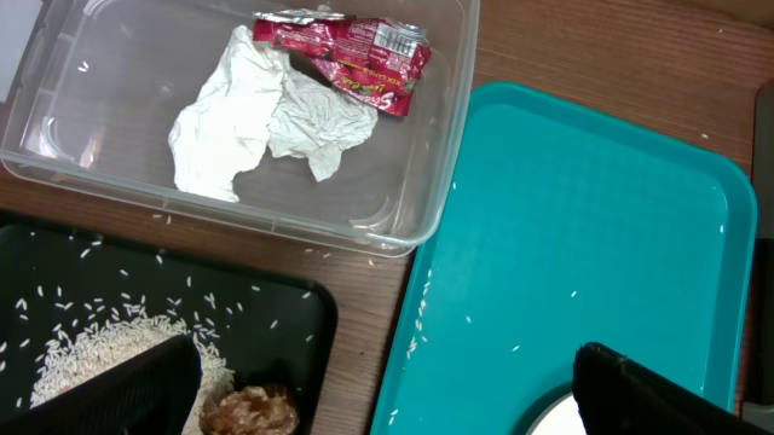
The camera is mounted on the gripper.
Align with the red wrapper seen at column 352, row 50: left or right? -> Left, no doubt.
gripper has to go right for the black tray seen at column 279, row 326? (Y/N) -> N.
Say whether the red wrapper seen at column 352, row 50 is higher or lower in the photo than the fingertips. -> The red wrapper seen at column 352, row 50 is higher in the photo.
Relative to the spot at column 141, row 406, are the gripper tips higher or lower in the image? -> The gripper tips are higher in the image.
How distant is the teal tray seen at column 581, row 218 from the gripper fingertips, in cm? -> 31.6 cm, roughly.
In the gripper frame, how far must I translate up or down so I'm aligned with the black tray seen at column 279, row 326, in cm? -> The gripper should go 13.8 cm down.
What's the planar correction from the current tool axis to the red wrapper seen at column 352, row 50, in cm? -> Move 2.8 cm left and 5.5 cm up.
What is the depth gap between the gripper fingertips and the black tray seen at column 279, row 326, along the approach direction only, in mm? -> About 167 mm along the axis.
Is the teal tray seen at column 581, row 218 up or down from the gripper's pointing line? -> It's down in the gripper's frame.
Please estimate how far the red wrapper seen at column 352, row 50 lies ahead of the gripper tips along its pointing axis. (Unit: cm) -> Roughly 26.7 cm ahead of the tips.
